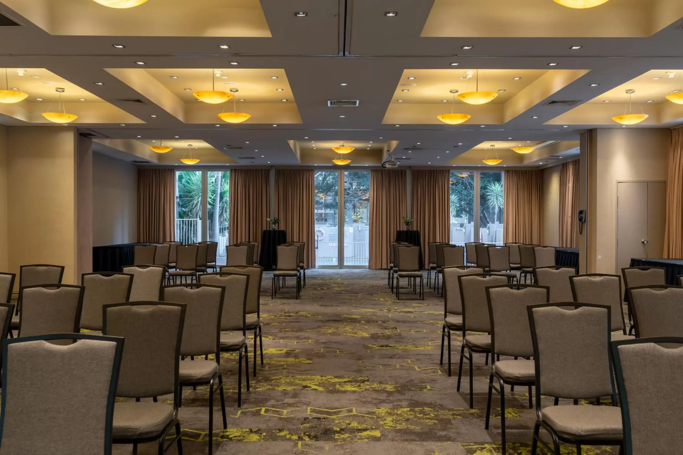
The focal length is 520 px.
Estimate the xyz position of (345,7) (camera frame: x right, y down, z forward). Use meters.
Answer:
(0.04, -1.97, 4.66)

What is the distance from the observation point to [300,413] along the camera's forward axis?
401cm

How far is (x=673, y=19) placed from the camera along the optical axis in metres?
5.00

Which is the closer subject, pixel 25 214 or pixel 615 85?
pixel 615 85

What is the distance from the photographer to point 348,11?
4.75 m

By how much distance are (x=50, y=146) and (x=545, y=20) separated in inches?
370

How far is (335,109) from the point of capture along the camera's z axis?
351 inches

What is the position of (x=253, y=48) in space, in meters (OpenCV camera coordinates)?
(-0.97, -1.99, 5.75)

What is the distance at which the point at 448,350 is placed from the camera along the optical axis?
17.9ft

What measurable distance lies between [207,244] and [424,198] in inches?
336

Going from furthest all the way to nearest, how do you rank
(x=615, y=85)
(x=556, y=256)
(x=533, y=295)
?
1. (x=556, y=256)
2. (x=615, y=85)
3. (x=533, y=295)

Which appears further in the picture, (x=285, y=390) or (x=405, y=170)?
(x=405, y=170)

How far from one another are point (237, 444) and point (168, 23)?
4213 mm

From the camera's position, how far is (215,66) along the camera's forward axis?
255 inches

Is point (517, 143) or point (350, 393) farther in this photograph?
point (517, 143)

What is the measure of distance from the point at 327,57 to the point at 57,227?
7281mm

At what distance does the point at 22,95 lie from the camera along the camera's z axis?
7527mm

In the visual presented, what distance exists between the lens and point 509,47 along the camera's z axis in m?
5.71

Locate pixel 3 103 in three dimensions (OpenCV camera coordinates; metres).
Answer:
(-5.99, -2.20, 9.20)

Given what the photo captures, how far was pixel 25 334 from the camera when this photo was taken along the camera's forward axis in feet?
12.5

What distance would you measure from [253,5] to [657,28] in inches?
163

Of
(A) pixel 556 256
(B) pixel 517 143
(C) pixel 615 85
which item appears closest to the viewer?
(C) pixel 615 85

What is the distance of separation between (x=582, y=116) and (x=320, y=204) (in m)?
9.37
